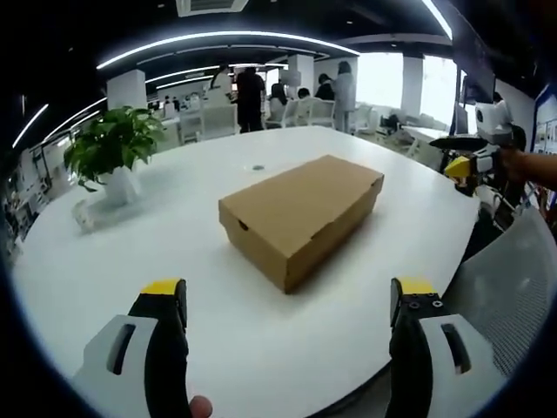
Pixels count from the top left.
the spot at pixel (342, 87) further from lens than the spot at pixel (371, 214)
Yep
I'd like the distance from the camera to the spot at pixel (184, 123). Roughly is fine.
2.55 m
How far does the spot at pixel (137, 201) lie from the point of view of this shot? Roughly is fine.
0.44 m
